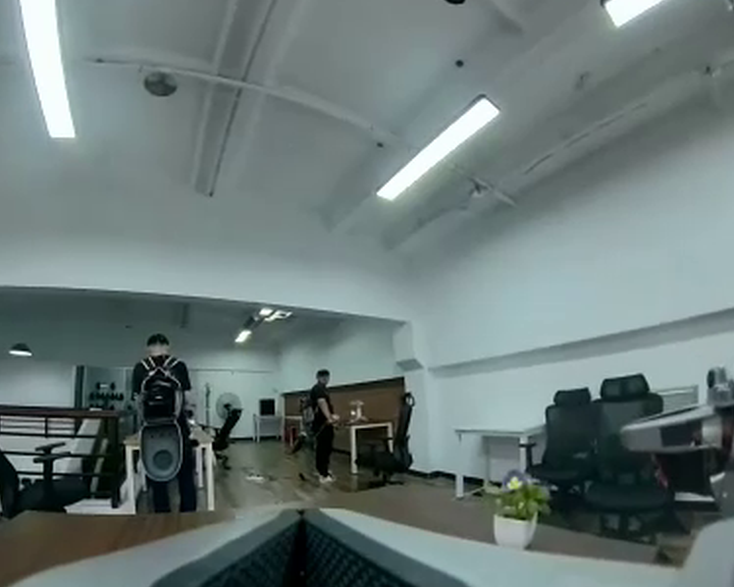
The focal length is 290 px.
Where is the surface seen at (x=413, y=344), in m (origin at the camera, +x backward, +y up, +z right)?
(-3.834, -0.640, 0.602)

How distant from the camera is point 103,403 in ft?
11.184

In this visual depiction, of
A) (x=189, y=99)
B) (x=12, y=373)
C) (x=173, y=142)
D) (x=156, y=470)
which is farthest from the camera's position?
(x=12, y=373)

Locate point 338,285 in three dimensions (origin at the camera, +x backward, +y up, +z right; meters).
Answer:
(-3.469, 0.095, -0.323)

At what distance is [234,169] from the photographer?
2.702m

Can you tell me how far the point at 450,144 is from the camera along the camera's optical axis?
2.109 meters

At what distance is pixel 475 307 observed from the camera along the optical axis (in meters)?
3.385

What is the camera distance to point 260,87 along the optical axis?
1.636 m

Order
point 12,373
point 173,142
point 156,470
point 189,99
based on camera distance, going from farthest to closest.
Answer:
point 12,373 > point 173,142 > point 189,99 > point 156,470

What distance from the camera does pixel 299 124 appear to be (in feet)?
8.018

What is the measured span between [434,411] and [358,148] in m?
3.129

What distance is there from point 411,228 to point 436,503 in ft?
10.801

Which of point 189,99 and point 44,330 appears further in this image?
point 44,330

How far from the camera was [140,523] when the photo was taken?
45.0 centimetres

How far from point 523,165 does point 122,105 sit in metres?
3.523

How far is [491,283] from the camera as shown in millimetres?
3277

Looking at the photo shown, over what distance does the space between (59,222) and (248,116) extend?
2016 mm

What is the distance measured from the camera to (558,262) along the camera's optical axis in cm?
274.9

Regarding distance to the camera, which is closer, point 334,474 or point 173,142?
point 173,142

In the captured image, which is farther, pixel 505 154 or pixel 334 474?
pixel 334 474

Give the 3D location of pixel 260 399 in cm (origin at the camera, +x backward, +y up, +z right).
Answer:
(-482.1, -189.6, -188.4)

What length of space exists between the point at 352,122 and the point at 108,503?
3660mm

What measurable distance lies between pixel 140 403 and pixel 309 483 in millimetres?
2446
